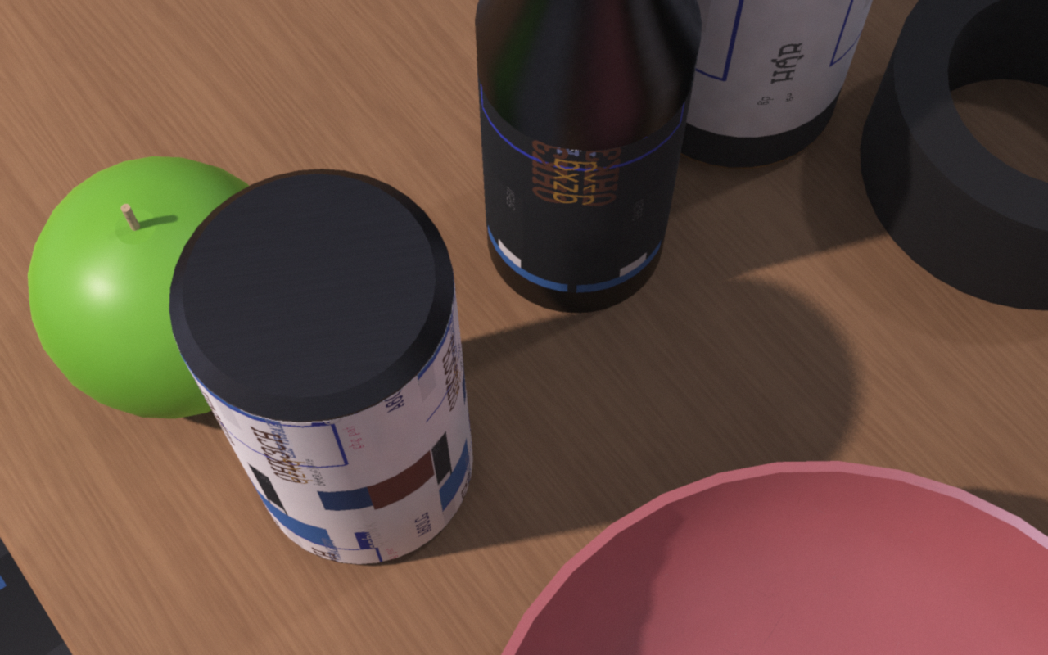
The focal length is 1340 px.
The can at (332,359) — depth, in m? Answer: 0.298
Estimate depth: the spot at pixel (947,12). Report lengths in m. Answer: 0.433
Farther one, the spot at pixel (801,268) or the spot at pixel (252,463)? Answer: spot at pixel (801,268)
